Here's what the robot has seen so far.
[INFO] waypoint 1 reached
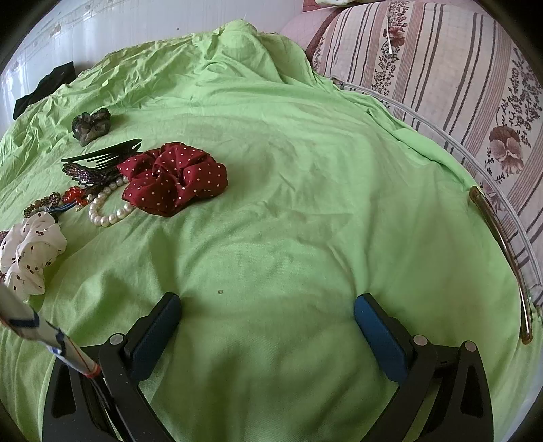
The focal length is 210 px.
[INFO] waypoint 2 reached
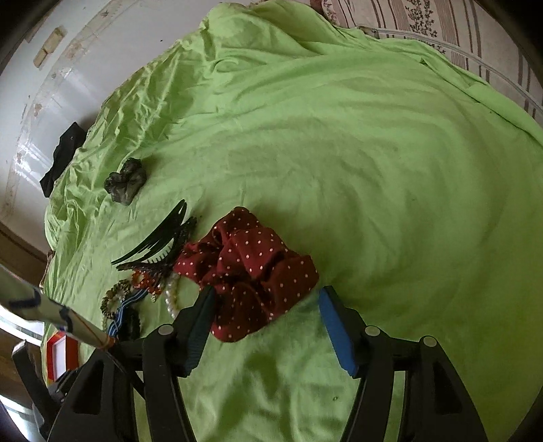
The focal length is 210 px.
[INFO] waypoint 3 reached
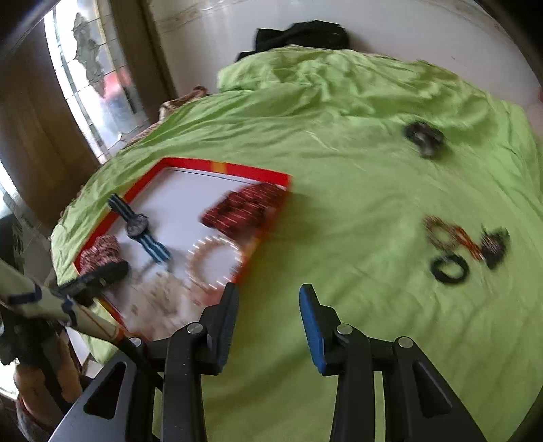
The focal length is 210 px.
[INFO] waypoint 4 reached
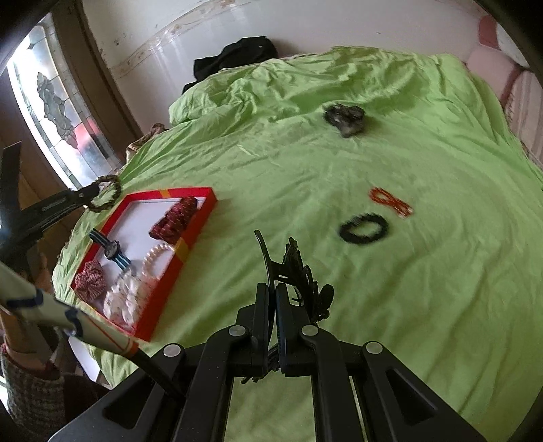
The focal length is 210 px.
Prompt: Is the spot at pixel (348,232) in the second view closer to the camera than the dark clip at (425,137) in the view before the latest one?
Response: yes

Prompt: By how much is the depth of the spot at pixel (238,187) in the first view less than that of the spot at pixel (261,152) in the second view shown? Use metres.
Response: 0.050

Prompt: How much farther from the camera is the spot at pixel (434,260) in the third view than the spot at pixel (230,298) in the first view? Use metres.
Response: 0.094

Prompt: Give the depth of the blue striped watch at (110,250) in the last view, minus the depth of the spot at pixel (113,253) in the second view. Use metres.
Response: 0.042

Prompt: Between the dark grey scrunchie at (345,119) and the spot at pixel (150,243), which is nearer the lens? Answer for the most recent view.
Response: spot at pixel (150,243)

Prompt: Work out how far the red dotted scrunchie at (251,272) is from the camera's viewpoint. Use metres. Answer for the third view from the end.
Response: 0.113

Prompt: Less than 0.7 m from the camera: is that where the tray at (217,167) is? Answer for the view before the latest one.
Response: yes

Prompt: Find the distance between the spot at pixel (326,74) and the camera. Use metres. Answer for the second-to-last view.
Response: 0.413

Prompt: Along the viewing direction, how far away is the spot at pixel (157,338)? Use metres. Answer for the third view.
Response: 0.146

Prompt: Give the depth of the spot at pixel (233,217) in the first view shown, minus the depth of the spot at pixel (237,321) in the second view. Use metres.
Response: 0.031

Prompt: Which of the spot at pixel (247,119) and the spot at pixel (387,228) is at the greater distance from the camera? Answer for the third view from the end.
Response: spot at pixel (247,119)

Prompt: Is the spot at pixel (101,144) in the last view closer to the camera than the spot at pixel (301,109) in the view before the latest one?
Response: no

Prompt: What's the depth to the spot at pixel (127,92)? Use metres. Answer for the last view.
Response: 0.838

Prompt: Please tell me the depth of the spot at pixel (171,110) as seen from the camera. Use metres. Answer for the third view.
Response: 0.591

